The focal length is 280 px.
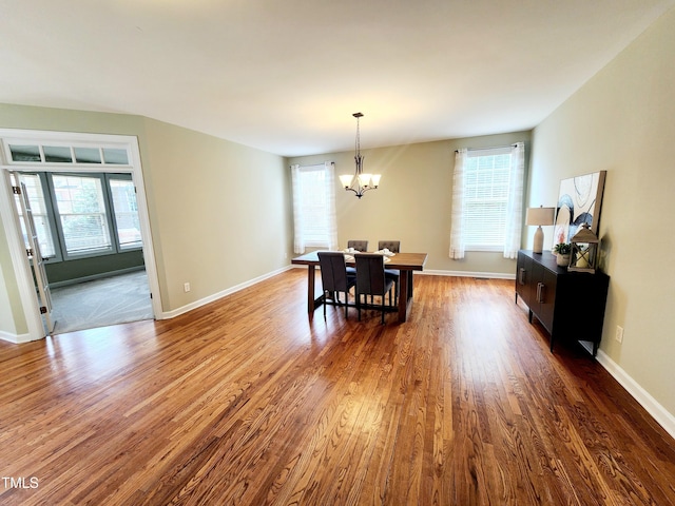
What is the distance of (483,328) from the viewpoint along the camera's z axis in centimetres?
328

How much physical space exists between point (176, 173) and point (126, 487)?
355cm

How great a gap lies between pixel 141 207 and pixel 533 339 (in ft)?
16.0

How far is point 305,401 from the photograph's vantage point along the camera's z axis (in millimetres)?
2121

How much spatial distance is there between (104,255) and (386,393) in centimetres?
716

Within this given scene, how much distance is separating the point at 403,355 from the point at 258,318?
199cm

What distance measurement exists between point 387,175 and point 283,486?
5.33 m

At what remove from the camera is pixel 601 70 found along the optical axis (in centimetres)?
256

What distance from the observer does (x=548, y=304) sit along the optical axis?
8.98ft

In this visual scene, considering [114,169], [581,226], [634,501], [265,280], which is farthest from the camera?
[265,280]

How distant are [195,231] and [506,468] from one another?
438cm

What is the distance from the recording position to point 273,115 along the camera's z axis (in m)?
3.59

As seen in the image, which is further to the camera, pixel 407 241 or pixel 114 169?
pixel 407 241

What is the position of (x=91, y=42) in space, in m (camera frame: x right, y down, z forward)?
(-1.73, -1.47, 1.94)

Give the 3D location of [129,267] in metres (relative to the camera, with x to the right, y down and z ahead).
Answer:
(-5.16, 0.35, 6.86)

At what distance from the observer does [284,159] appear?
6.46 meters

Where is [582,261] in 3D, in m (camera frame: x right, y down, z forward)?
(2.30, 0.08, 2.60)

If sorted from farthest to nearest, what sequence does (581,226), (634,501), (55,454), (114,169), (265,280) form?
(265,280) > (114,169) > (581,226) > (55,454) > (634,501)

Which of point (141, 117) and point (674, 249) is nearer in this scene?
point (674, 249)

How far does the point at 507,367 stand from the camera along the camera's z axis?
2.48 metres

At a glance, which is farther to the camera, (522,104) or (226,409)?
(522,104)

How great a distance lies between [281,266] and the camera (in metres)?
6.55

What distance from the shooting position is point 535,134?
14.8 ft
